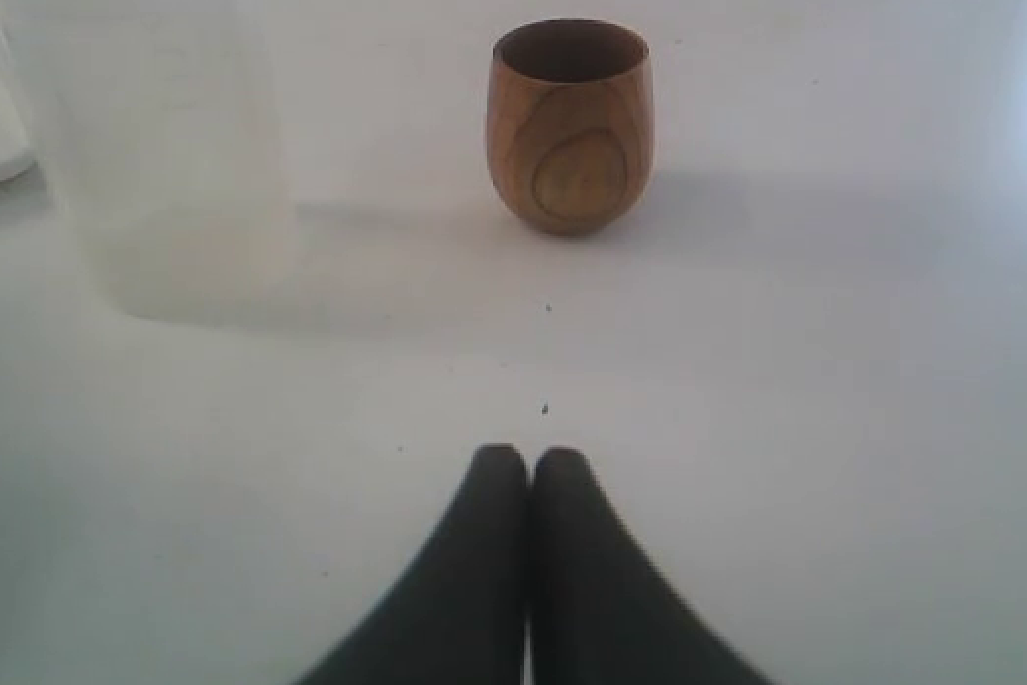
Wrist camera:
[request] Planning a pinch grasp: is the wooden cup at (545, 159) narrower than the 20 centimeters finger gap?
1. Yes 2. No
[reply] 1
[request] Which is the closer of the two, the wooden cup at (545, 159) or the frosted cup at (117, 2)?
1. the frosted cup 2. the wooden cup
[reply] 1
